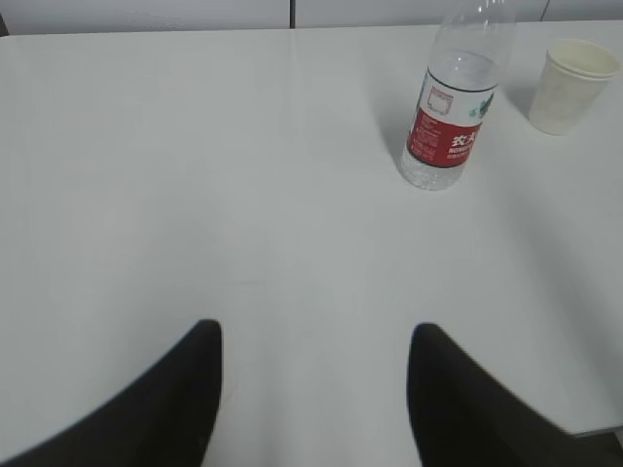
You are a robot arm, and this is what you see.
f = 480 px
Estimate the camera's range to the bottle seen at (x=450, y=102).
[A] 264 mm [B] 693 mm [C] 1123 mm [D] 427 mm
D
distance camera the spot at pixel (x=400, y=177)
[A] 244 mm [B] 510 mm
B
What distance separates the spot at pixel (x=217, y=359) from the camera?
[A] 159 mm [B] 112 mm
B
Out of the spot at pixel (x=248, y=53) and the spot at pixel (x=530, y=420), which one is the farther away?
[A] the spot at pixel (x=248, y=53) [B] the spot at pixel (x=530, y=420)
A
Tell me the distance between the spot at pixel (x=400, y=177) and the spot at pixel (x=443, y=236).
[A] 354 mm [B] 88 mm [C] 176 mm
B
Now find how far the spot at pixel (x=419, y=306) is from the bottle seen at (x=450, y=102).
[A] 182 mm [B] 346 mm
A
